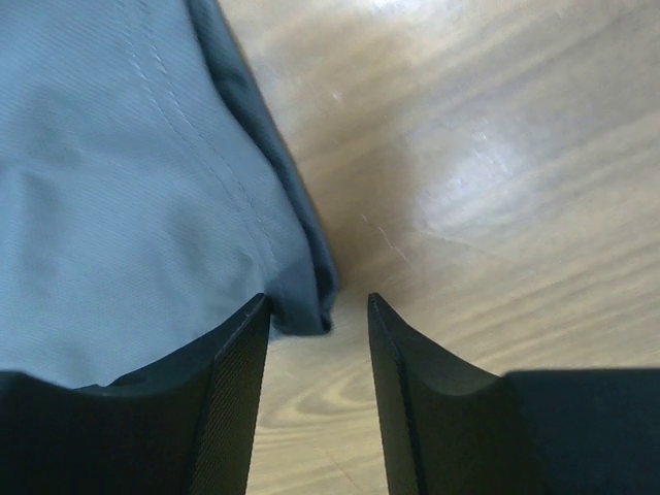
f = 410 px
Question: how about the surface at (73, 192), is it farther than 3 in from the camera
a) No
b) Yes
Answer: b

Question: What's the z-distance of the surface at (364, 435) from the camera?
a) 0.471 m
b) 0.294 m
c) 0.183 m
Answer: c

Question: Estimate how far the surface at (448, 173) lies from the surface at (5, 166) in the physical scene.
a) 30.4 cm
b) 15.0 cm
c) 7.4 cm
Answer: b

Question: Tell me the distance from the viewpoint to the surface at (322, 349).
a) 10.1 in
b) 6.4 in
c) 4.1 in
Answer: b

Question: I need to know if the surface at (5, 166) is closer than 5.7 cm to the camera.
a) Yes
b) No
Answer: b

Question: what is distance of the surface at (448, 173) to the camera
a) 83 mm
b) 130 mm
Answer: b

